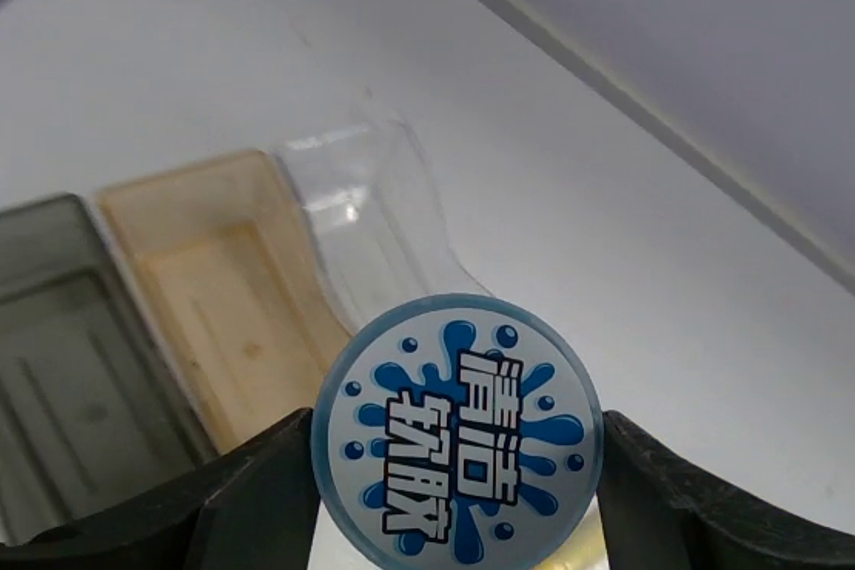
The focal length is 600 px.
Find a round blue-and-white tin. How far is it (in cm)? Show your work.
Location: (456, 425)
Opposite edges: (311, 441), (601, 441)
Size in pixels = 601 - 311 = 290 px
Actual size: about 6.1 cm
Depth = focal length * actual size / size in pixels = 600 * 6.1 / 290 = 12.6 cm
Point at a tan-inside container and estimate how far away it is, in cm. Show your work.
Location: (210, 233)
Opposite edges: (159, 323), (312, 249)
Size in pixels = sqrt((312 - 159)^2 + (323 - 249)^2) = 170 px
Actual size: about 9.3 cm
Depth = focal length * actual size / size in pixels = 600 * 9.3 / 170 = 32.8 cm
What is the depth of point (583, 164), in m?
0.471
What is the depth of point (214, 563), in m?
0.085
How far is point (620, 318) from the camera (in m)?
0.445
